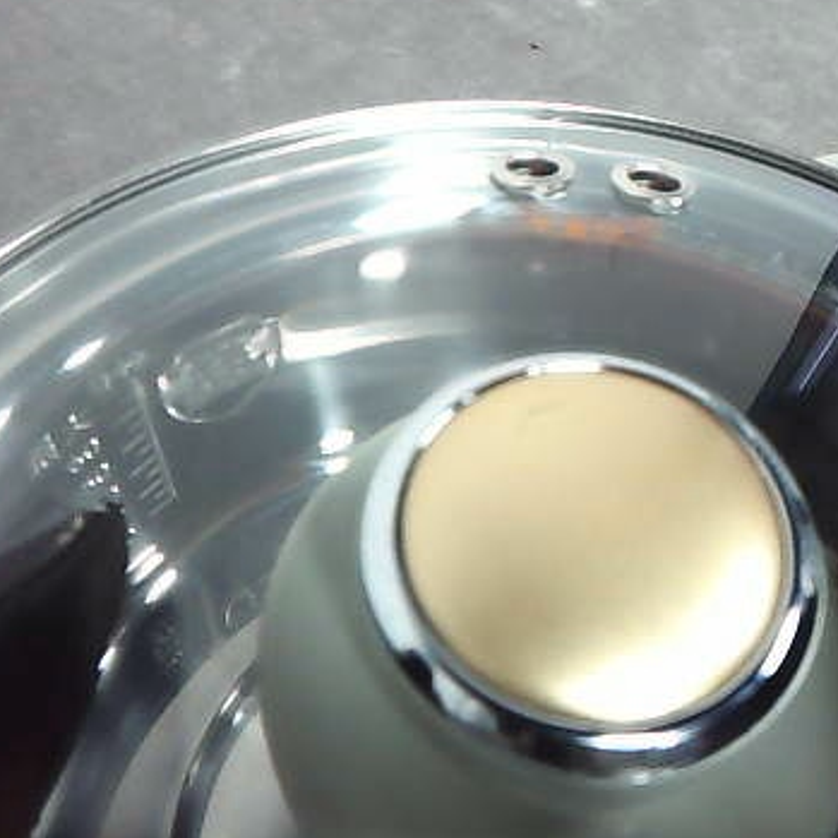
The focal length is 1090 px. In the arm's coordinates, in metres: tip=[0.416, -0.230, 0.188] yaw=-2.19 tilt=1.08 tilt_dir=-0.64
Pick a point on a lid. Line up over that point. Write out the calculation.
Lid: pixel (303, 284)
Where the gripper would land: (487, 531)
Gap right in the picture ~ -0.033 m
Gap up in the picture ~ 0.067 m
Picture right, in the arm's axes = (cos(yaw), sin(yaw)) = (cos(-2.19), sin(-2.19)) = (-0.580, -0.814)
Picture up, in the arm's axes = (-sin(yaw), cos(yaw)) = (0.814, -0.580)
Move = gap right * picture right + gap up * picture up = -0.033 * (-0.580, -0.814) + 0.067 * (0.814, -0.580) = (0.074, -0.012) m
Goal = tip + move = (0.416, -0.230) + (0.074, -0.012) = (0.490, -0.242) m
Distance to move = sqrt(0.074**2 + (-0.012)**2) = 0.075 m
Lined up already (within 0.02 m)? 0.075 >= 0.02, so no
